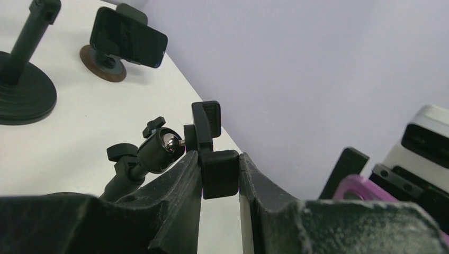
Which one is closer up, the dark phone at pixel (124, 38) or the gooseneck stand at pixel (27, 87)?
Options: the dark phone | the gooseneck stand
the gooseneck stand
